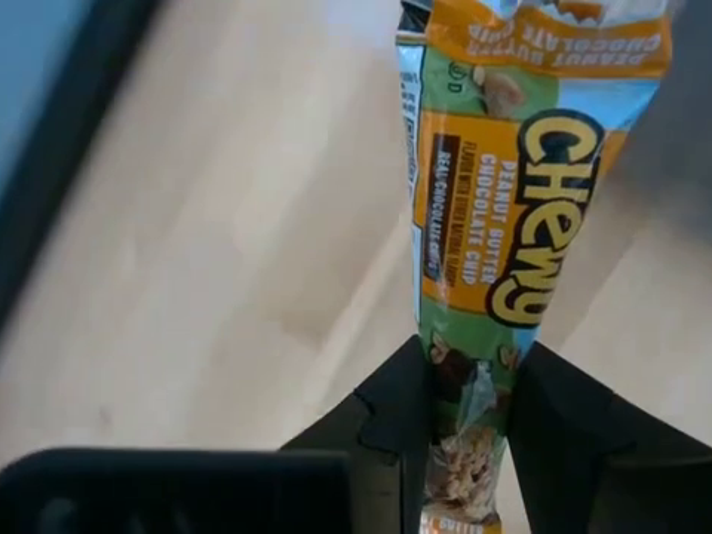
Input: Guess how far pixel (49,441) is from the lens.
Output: 26 cm
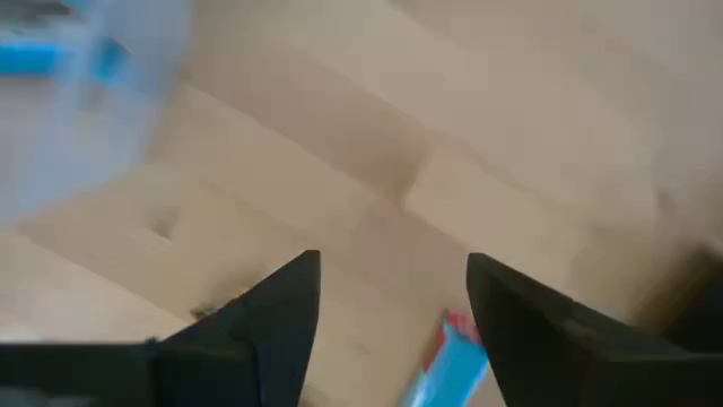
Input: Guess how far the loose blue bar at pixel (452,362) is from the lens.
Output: 23 cm
